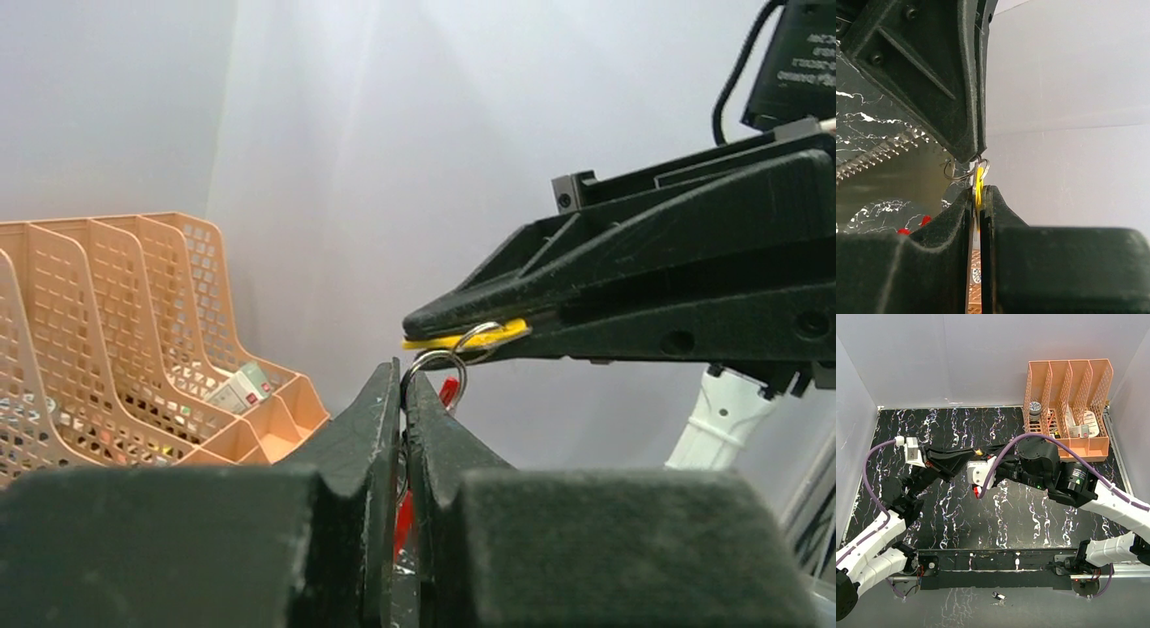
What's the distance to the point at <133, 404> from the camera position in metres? approximately 0.694 meters
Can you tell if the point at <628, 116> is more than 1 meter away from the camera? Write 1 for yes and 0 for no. 0
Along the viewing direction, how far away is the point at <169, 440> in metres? approximately 0.589 meters
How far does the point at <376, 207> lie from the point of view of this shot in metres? approximately 0.805 meters
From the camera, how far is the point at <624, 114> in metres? approximately 0.667 meters
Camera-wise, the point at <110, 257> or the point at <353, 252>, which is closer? the point at <110, 257>
